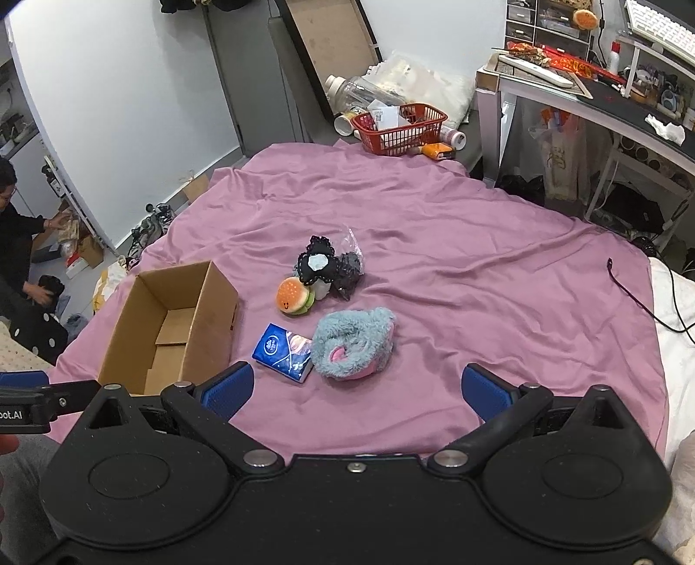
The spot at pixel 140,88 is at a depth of 101.2 cm.
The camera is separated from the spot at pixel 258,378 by 38.7 cm.
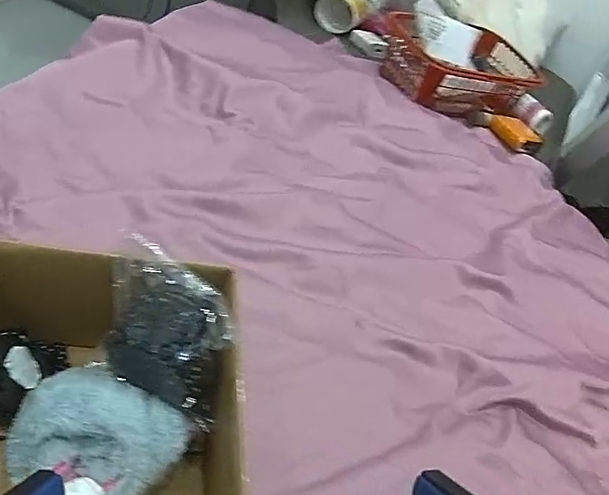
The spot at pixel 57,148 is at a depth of 47.4 cm.
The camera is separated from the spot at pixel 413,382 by 42.7 cm.
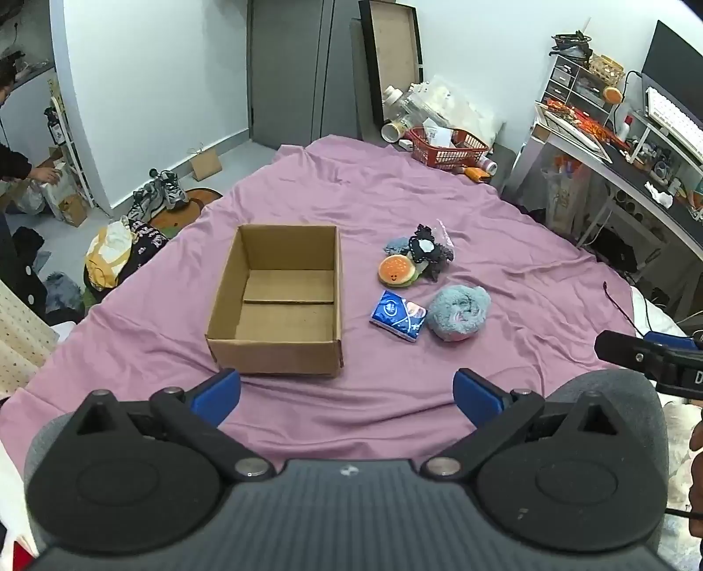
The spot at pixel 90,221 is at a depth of 115.7 cm.
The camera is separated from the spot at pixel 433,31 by 87.9 cm.
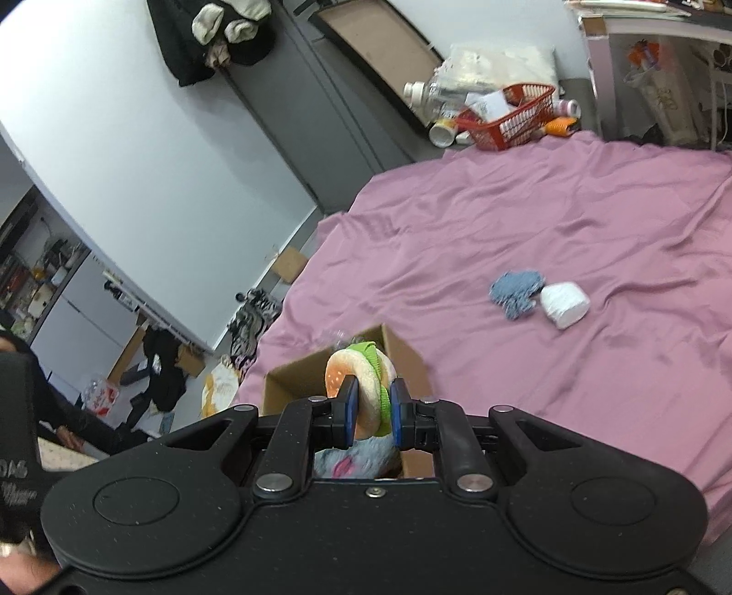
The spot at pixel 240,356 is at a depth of 111.3 cm.
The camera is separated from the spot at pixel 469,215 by 48.2 cm.
